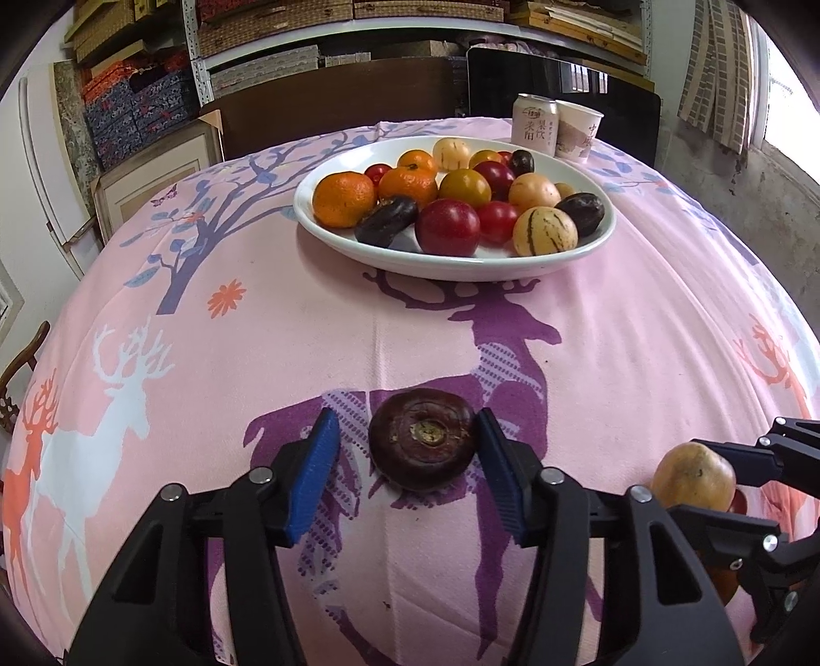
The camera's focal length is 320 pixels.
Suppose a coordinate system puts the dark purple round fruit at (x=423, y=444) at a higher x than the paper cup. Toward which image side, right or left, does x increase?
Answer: Left
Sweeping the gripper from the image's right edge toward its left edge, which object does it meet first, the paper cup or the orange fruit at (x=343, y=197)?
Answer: The paper cup
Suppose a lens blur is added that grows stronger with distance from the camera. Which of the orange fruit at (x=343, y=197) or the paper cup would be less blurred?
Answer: The orange fruit
